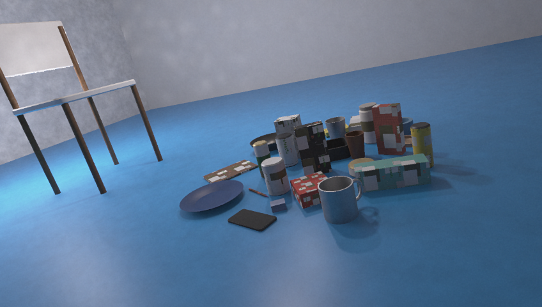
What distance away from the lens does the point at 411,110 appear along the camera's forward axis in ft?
5.214

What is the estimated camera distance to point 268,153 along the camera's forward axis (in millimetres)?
1195

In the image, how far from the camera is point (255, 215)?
37.21 inches

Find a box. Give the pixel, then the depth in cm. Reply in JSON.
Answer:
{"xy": [394, 173], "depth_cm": 89.9}

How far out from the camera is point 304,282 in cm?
65.2

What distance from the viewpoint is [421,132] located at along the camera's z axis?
0.938 m

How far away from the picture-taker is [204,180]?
4.479ft

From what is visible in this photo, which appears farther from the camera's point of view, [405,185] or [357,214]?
[405,185]

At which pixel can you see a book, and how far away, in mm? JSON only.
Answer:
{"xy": [231, 171], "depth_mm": 1355}

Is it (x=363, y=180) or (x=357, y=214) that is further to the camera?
(x=363, y=180)

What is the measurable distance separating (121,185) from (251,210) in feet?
2.944

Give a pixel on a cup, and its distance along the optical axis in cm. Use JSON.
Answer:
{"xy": [336, 127], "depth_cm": 136.1}

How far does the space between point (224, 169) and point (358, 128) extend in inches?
23.15

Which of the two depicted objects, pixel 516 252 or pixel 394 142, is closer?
pixel 516 252

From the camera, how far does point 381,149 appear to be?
115.8cm

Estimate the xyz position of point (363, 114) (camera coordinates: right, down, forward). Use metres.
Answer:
(0.353, -0.148, 1.255)

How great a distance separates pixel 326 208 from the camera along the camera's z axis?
2.685 ft

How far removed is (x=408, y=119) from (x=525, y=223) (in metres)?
0.724

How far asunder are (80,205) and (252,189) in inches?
33.20

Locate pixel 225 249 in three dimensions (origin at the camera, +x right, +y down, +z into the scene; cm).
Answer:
(-11.6, 24.3, 83.2)
